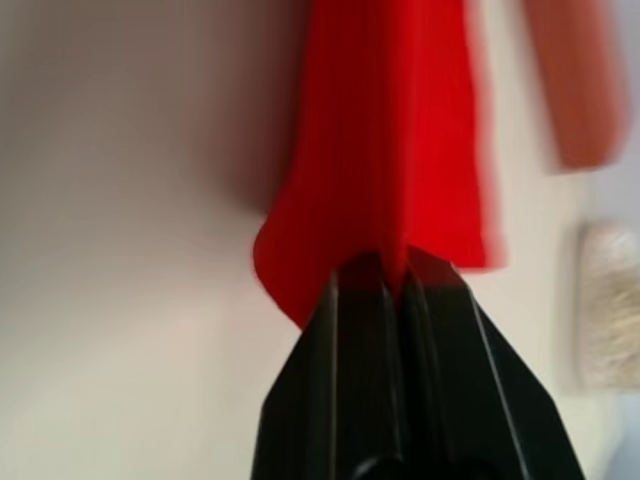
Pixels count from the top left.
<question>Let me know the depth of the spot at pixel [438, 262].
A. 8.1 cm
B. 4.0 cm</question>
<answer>A.</answer>
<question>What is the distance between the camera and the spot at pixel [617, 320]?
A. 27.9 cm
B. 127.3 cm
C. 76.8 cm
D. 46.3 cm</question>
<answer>D.</answer>
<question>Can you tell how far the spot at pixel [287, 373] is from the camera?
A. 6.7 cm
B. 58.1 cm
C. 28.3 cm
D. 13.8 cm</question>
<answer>A.</answer>
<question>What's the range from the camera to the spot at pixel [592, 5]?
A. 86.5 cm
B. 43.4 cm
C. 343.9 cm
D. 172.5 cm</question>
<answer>B.</answer>
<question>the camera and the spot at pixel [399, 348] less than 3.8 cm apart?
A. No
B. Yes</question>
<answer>A.</answer>
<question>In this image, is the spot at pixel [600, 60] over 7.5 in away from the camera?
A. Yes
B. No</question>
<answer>A.</answer>
